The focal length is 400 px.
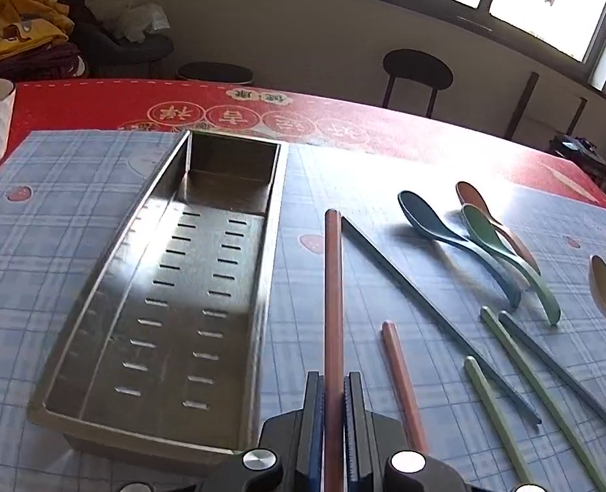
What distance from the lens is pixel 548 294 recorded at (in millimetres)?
299

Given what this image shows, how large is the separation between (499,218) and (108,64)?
36.81 inches

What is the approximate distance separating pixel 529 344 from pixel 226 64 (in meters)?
1.207

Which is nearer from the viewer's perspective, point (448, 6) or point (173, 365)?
point (173, 365)

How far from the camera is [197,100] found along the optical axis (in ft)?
1.694

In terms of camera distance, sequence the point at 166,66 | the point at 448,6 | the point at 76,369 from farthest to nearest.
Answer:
the point at 448,6, the point at 166,66, the point at 76,369

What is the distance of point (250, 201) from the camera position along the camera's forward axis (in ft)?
1.108

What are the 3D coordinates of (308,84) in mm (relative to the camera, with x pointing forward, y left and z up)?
(1284, -12, 546)

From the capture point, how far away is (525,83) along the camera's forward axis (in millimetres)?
1370

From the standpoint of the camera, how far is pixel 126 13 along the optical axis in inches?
33.83

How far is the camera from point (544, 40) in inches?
53.45

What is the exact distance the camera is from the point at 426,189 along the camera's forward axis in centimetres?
43.5

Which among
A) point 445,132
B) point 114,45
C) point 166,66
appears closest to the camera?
point 445,132

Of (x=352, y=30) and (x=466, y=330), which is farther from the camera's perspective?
(x=352, y=30)

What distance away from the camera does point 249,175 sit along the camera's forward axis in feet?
1.193

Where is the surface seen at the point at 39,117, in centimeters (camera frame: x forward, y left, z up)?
(41.0, 33.2, 16.7)

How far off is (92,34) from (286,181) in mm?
786

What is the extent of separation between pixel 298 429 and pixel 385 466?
0.024 m

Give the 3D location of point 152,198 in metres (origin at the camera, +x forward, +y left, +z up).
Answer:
(0.266, 0.105, 0.034)

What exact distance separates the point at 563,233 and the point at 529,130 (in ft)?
4.361

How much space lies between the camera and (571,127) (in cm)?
149.5

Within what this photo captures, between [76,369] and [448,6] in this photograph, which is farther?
[448,6]

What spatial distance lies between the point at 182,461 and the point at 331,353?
0.229ft
